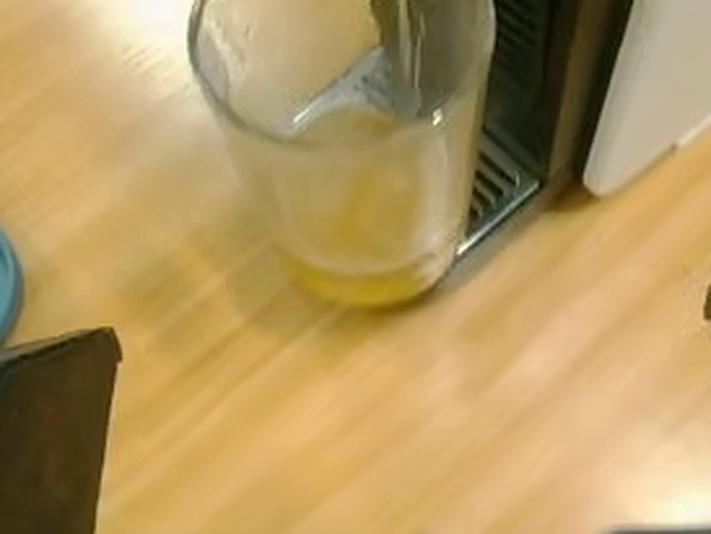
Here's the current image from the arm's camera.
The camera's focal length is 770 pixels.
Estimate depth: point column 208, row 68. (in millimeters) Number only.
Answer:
192
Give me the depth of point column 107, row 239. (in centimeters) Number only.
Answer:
29.8
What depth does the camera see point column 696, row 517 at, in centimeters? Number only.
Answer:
23.0
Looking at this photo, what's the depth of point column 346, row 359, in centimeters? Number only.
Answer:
26.6
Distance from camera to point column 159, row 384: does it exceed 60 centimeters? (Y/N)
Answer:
N.
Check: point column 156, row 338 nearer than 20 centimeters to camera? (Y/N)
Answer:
N.
